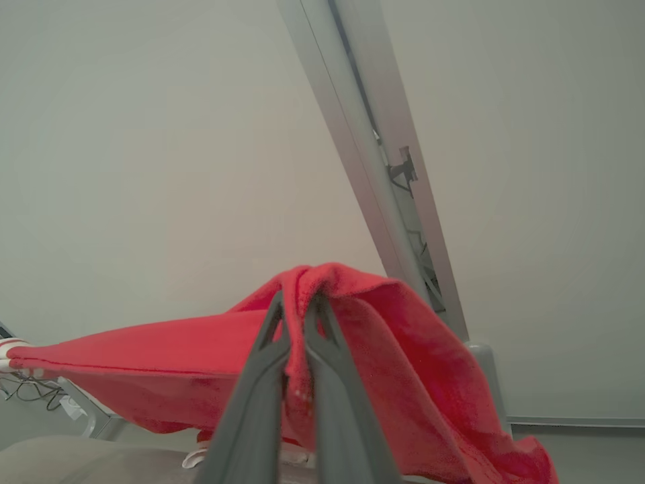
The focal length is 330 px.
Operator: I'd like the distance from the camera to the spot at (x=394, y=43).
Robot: Close to 27.7 cm.
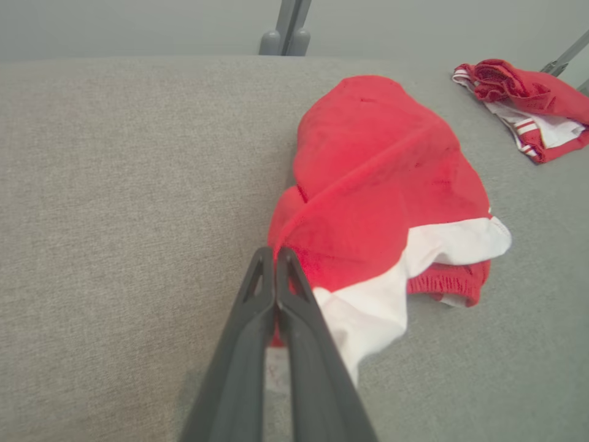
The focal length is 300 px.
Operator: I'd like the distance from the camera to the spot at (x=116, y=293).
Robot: Close to 16.3 cm.
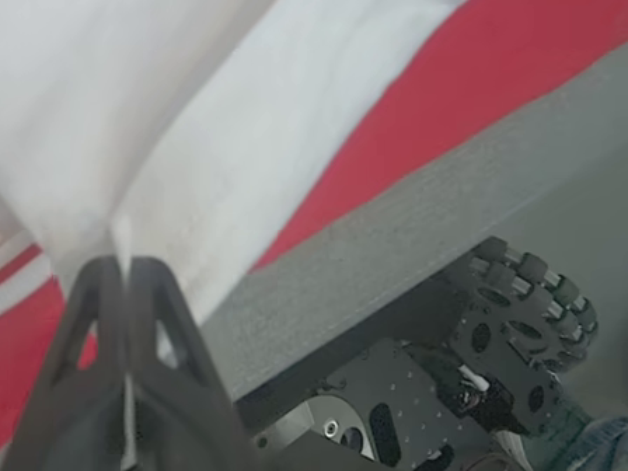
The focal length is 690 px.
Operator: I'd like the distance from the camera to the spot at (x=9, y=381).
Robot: Close to 14.6 cm.
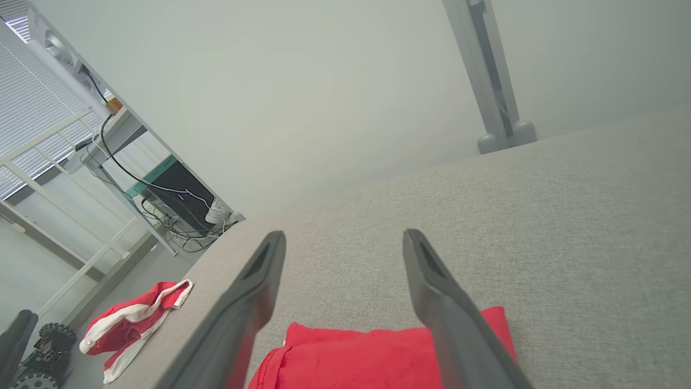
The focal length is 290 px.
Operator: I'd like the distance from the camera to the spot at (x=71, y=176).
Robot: Close to 195.5 cm.
